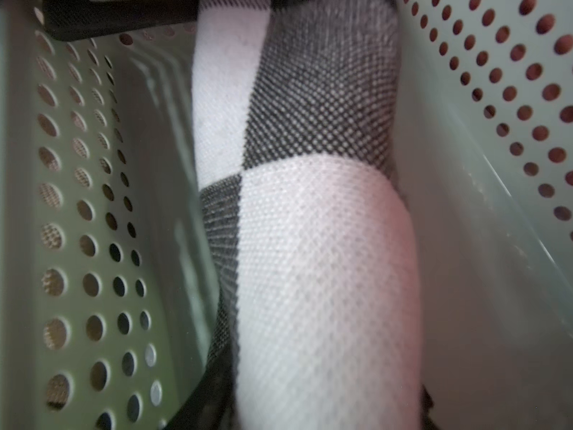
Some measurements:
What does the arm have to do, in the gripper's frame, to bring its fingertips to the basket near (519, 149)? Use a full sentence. In the tool frame, the basket near (519, 149) is offset from the fingertips by 145 mm right, 52 mm up and 96 mm forward.
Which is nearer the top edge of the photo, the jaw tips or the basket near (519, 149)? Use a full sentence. The basket near (519, 149) is nearer the top of the photo than the jaw tips.
